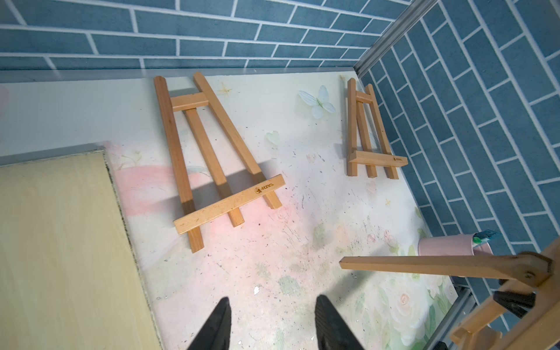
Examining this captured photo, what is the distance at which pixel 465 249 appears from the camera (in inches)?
18.18

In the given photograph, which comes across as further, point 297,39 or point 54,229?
point 297,39

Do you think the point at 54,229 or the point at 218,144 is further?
the point at 218,144

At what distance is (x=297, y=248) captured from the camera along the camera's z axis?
1.291ft

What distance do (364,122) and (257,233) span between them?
440 millimetres

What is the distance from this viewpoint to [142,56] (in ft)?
1.145

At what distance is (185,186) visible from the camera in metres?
0.315

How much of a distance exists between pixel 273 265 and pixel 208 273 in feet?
0.376

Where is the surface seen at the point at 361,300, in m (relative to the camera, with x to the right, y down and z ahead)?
(0.193, 0.231, 0.427)

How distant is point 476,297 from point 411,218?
0.310 metres

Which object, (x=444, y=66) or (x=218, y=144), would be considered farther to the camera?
(x=444, y=66)

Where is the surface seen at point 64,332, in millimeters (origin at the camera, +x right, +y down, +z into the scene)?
(-242, 156, 226)

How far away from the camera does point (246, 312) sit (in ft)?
1.067

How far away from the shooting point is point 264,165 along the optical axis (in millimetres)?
409

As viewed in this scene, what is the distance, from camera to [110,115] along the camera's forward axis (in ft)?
1.034

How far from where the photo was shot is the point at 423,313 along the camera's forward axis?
49.9cm

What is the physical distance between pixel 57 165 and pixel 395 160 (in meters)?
0.676
